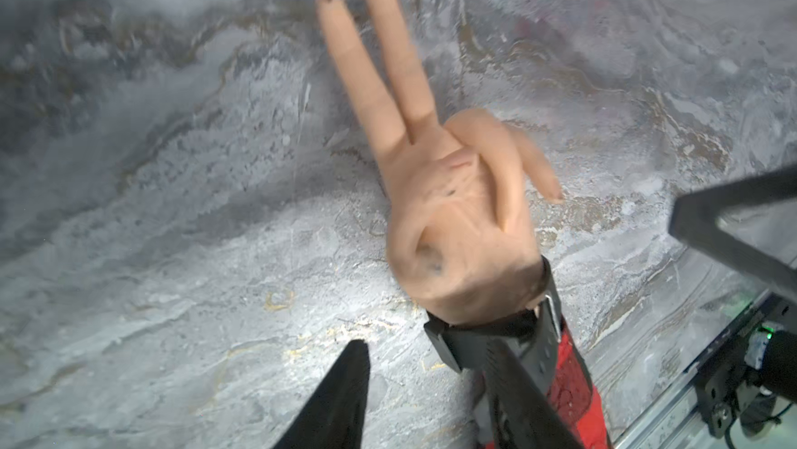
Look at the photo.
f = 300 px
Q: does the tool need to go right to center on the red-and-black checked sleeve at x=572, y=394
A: yes
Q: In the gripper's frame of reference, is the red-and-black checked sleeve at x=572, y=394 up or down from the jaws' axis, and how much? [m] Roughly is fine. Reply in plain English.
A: The up/down move of the end effector in its own frame that lines it up with the red-and-black checked sleeve at x=572, y=394 is 0.08 metres down.
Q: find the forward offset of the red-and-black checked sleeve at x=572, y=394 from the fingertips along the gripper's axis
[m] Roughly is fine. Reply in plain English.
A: Along the tool axis, the red-and-black checked sleeve at x=572, y=394 sits beyond the tool tip by 0.03 metres.
